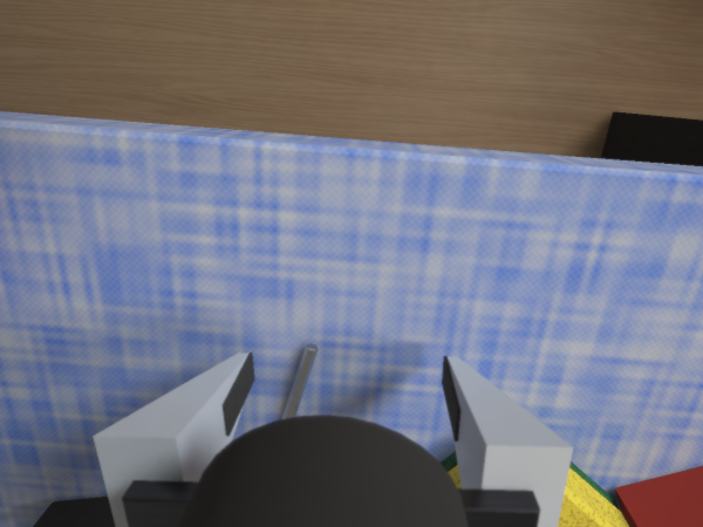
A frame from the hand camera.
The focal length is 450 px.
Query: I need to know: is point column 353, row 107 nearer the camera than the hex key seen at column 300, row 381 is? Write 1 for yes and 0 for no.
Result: 0
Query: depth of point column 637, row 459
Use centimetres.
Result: 18.2 centimetres
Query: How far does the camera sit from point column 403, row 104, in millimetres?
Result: 970 millimetres
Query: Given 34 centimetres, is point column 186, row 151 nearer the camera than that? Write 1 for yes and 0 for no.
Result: 1
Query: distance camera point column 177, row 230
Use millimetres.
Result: 157 millimetres
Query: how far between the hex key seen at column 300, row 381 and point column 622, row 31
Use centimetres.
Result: 105.6 centimetres
